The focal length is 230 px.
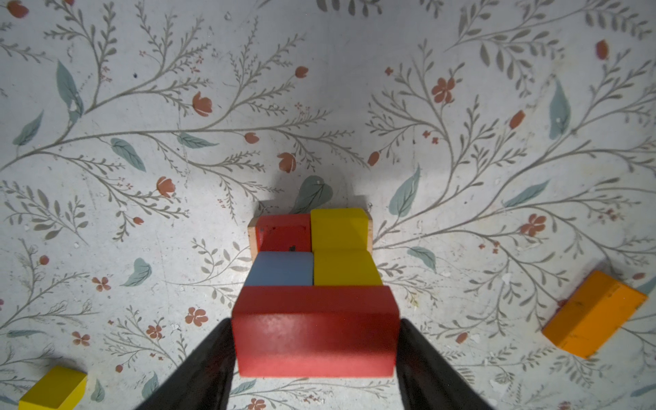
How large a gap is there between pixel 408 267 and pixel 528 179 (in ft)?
0.30

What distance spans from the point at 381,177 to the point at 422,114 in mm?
41

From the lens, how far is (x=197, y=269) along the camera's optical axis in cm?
16.0

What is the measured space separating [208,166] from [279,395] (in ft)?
0.61

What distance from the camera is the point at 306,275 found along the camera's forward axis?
104mm

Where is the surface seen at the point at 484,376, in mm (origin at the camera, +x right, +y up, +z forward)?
(140, -137, 191)

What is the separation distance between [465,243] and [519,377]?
13.5cm

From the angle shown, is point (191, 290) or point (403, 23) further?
point (191, 290)

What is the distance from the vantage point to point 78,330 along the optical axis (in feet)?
0.57

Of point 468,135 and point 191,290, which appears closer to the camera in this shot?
point 468,135

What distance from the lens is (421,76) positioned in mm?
127

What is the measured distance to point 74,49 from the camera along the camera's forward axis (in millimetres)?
122

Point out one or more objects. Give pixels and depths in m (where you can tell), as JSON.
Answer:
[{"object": "orange brick", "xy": [595, 314]}, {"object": "red brick", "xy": [314, 333], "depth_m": 0.081}]

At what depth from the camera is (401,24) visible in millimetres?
120

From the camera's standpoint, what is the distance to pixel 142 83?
0.13m

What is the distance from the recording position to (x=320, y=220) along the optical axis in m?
0.12

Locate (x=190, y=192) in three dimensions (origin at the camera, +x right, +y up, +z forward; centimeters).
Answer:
(-7.9, 0.5, 14.5)

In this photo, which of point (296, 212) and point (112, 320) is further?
point (112, 320)
